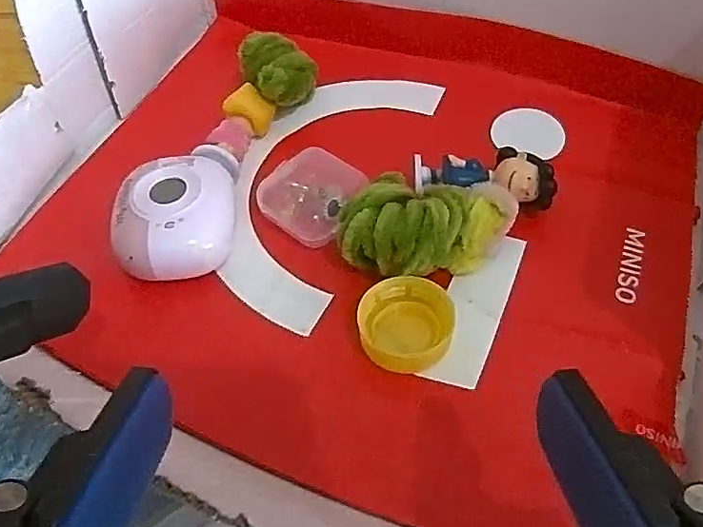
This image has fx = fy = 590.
- need width of the round yellow plastic lid
[A] 155 mm
[B] 30 mm
[C] 52 mm
[D] 90 mm
- B
- Is the green yarn ball at <272, 64> nearer the camera than the round yellow plastic lid, or is it the reverse?
[A] the green yarn ball
[B] the round yellow plastic lid
- B
- The green yarn ball at <272, 64> from the round yellow plastic lid at <405, 318>, distance?
[A] 213 mm
[B] 369 mm
[C] 639 mm
[D] 123 mm
- D
